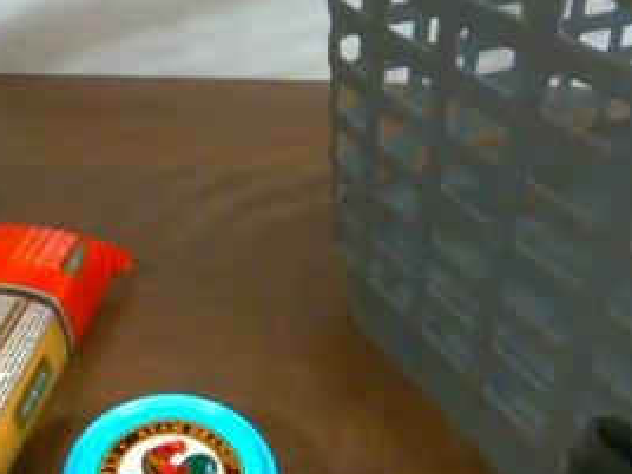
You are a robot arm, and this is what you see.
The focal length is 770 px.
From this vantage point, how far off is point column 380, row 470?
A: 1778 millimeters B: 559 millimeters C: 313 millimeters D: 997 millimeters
C
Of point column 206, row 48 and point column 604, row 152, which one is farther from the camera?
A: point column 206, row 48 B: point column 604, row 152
A
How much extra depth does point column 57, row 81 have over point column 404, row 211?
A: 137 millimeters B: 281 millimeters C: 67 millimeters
B
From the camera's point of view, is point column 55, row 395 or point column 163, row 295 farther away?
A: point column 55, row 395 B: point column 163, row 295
B
